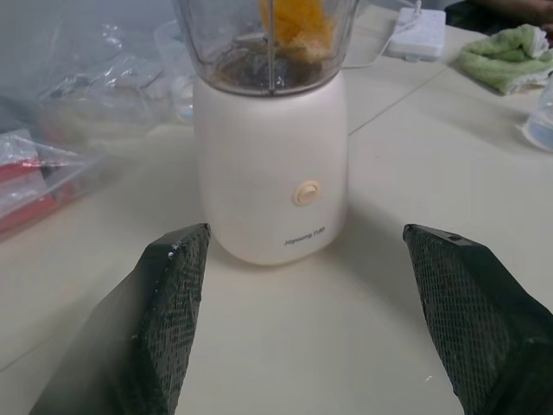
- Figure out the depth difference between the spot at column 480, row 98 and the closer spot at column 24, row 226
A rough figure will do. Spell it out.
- Sixteen centimetres
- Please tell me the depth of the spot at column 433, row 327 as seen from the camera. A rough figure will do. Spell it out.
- Eight centimetres
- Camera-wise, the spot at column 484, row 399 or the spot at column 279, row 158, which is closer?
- The spot at column 484, row 399
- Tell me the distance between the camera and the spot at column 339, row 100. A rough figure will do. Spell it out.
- Twenty-four centimetres
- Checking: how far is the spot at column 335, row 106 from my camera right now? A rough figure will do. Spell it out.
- Twenty-four centimetres
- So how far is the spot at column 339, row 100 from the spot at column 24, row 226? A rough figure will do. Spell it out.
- Thirty-three centimetres
